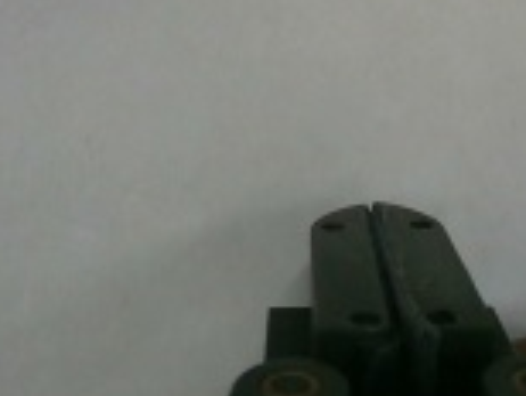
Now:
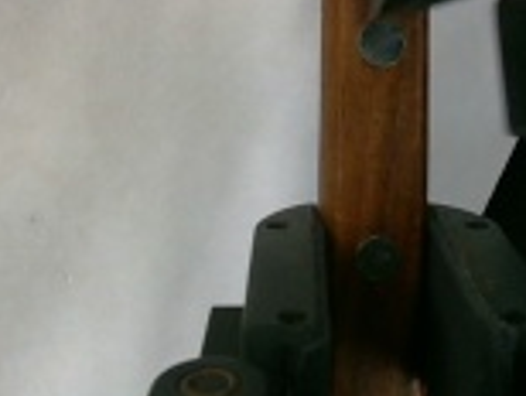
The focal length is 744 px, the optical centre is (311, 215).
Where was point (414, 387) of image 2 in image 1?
moved
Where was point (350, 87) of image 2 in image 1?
moved
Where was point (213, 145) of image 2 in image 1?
out of view
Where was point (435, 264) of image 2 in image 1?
on the gripper
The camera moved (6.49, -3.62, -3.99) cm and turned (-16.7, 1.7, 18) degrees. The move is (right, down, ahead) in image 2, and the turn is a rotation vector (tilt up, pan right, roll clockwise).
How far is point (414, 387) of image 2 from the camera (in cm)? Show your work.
In image 1: it moved, so can't triangulate
Depth ≈ 9.1 cm
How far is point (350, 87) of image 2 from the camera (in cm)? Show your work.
In image 1: it moved, so can't triangulate
Depth ≈ 8.3 cm
